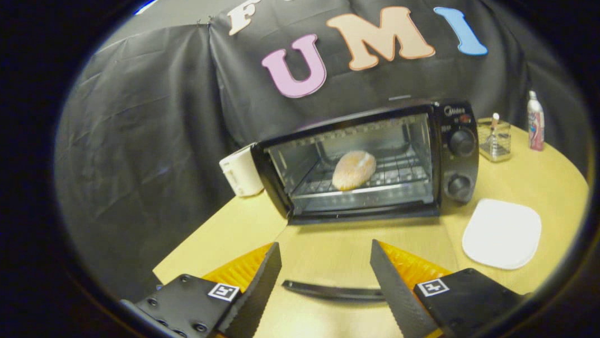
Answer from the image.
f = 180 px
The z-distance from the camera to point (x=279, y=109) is 79.4cm.
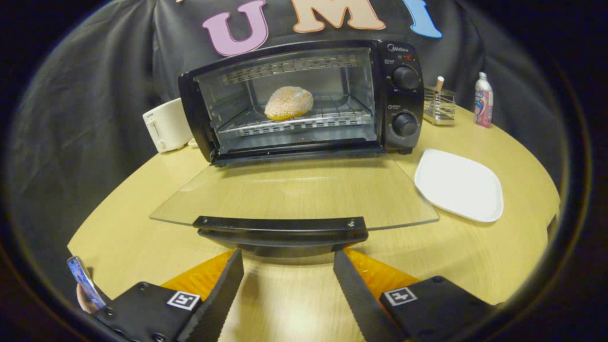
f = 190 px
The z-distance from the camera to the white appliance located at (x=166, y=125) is 39.8cm.
